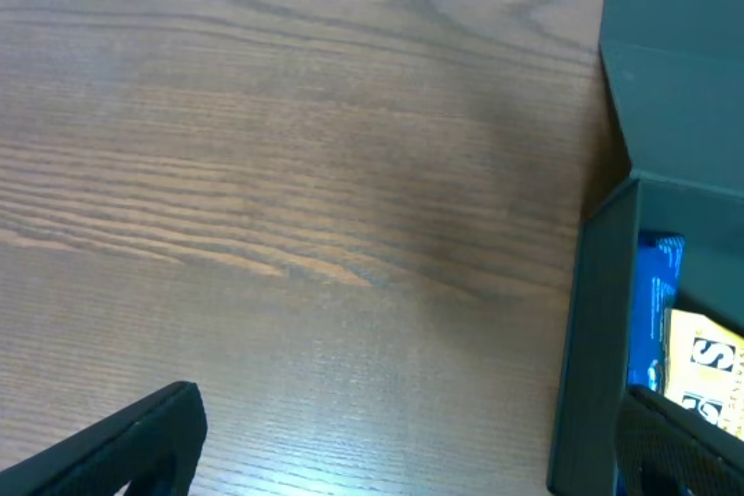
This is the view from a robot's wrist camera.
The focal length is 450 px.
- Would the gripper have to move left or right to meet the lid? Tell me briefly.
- Aligning the TCP with the lid requires a shift to the right.
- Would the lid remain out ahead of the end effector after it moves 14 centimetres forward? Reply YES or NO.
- YES
